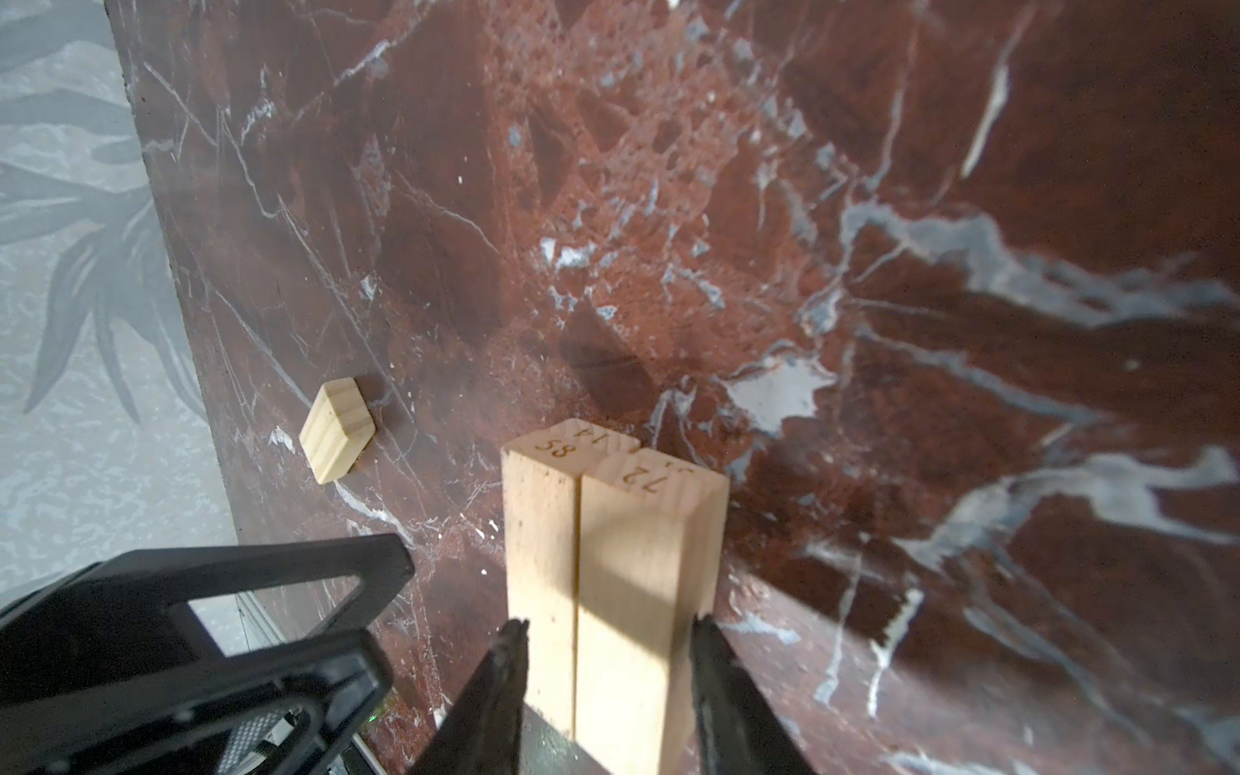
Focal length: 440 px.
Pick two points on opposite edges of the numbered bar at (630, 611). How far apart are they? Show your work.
Actual span: about 2.7 cm
Edge pixels: (578, 610), (698, 613)
Apparent span = sqrt((698 - 578)^2 + (613 - 610)^2) = 120 px
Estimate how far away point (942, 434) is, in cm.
7.8
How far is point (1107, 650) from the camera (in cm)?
7.1
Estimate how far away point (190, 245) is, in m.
0.347
